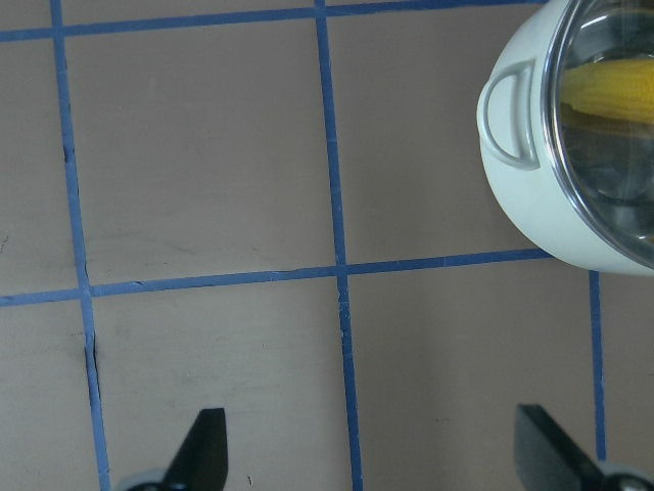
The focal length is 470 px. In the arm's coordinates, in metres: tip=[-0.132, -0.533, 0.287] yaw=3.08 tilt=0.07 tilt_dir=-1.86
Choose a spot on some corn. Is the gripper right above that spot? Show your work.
Corn: pixel (614, 89)
Going straight down, the gripper lands at: (338, 297)
Error right in the image ~ 0.205 m
Error up in the image ~ 0.167 m
Image right, in the arm's axes = (cos(yaw), sin(yaw)) = (cos(3.08), sin(3.08)) = (-0.998, 0.062)
Image up, in the arm's axes = (-sin(yaw), cos(yaw)) = (-0.062, -0.998)
Move = error right * image right + error up * image up = 0.205 * (-0.998, 0.062) + 0.167 * (-0.062, -0.998) = (-0.215, -0.154) m
Goal = tip + move = (-0.132, -0.533) + (-0.215, -0.154) = (-0.347, -0.687) m
Distance to move = sqrt((-0.215)**2 + (-0.154)**2) = 0.264 m
Lined up (within 0.02 m)? 0.264 >= 0.02, so no
